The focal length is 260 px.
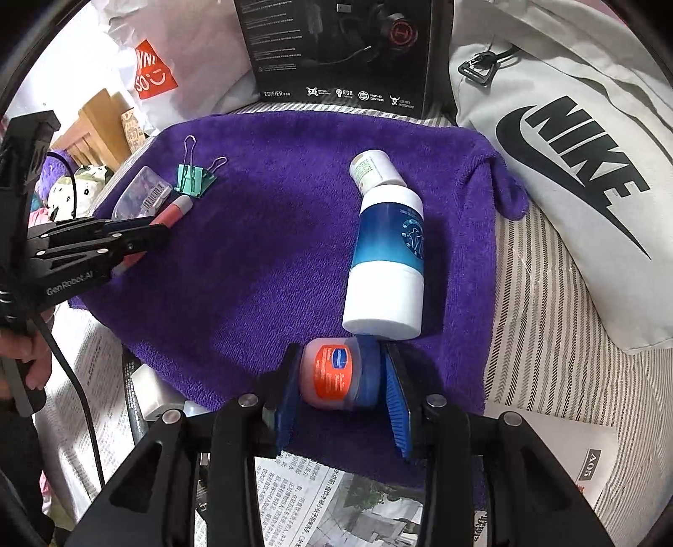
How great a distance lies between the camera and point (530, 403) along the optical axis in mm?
107

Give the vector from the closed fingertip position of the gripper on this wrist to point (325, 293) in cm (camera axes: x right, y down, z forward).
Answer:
(-1.0, -3.3, 1.3)

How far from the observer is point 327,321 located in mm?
135

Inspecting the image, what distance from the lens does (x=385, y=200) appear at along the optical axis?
4.87 inches

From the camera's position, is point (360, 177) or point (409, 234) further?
point (360, 177)

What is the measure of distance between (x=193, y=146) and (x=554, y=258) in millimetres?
348

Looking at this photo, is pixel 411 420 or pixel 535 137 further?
pixel 535 137

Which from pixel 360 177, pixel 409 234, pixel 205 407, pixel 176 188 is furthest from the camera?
pixel 176 188

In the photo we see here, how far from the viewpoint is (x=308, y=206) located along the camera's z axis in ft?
0.559

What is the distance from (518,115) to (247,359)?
24.4cm

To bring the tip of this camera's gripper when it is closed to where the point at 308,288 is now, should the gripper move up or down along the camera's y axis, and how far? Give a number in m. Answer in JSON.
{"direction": "up", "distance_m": 0.036}

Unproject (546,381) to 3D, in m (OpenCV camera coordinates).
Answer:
(0.122, 0.057, 0.111)

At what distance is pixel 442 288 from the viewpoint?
13.5 centimetres

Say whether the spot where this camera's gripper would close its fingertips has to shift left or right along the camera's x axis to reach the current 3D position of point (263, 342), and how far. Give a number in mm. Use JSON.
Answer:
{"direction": "left", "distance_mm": 44}

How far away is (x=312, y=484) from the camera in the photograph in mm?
102

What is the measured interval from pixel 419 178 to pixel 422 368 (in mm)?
128

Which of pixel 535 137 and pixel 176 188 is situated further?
pixel 176 188

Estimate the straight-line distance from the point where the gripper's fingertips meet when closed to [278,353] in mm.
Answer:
35

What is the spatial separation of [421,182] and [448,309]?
98 millimetres

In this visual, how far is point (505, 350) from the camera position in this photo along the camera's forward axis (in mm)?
124

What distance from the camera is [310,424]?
0.104m

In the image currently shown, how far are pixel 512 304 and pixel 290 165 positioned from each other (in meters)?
0.192

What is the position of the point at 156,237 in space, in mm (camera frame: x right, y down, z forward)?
(-139, -36, 155)

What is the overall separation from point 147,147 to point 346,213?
14.91 inches

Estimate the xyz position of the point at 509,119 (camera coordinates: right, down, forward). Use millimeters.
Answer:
(126, -126, 134)

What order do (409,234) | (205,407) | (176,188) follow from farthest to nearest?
1. (176,188)
2. (409,234)
3. (205,407)

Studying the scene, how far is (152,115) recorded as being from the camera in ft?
0.760
